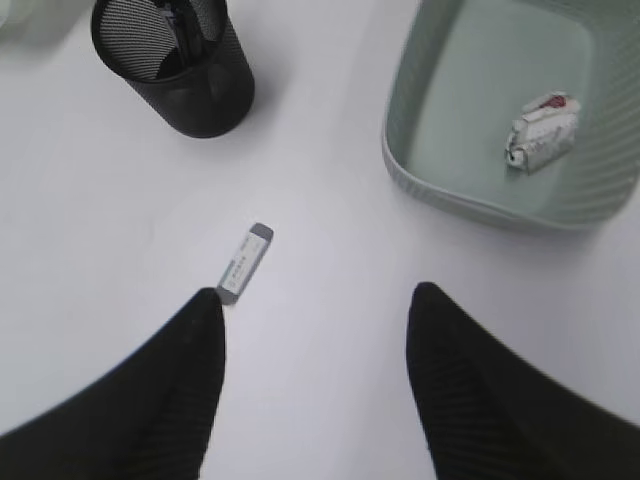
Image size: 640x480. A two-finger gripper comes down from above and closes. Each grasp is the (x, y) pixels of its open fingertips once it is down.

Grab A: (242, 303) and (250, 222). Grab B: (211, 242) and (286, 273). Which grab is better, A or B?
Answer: B

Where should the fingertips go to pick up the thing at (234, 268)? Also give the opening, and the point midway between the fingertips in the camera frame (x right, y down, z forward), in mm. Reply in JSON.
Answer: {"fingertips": [[222, 251], [268, 276]], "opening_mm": 39, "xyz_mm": [-57, 31, 361]}

